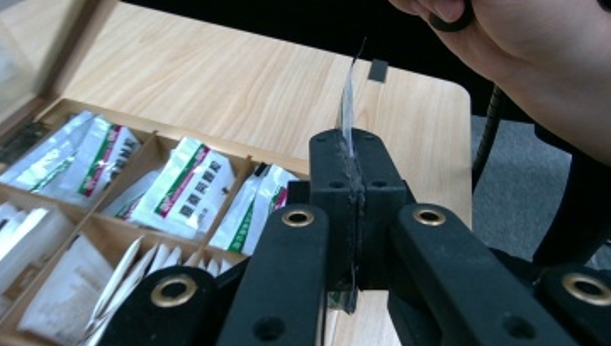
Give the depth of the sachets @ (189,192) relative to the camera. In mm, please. The sachets @ (189,192) sits 230 millimeters from the camera.
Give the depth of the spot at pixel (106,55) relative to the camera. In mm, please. The spot at pixel (106,55) sits 434 millimeters from the camera.
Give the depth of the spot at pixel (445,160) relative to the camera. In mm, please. The spot at pixel (445,160) sits 364 millimeters from the camera.
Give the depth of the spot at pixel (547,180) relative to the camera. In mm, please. The spot at pixel (547,180) sits 1211 millimeters from the camera.
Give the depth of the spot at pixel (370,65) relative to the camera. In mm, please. The spot at pixel (370,65) sits 461 millimeters from the camera.
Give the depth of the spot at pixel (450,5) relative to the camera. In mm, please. The spot at pixel (450,5) sits 185 millimeters from the camera.
